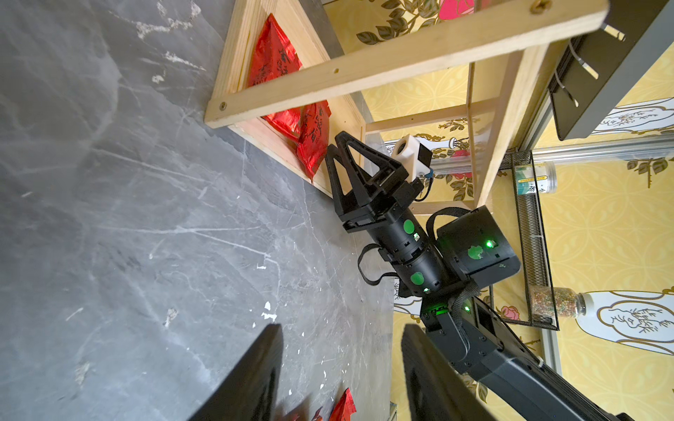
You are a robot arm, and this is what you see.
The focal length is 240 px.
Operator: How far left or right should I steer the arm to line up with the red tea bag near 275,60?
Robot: left by 2.0 in
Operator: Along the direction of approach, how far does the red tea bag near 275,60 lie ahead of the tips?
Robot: about 6.3 in
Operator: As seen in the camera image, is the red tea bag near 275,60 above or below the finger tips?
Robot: above
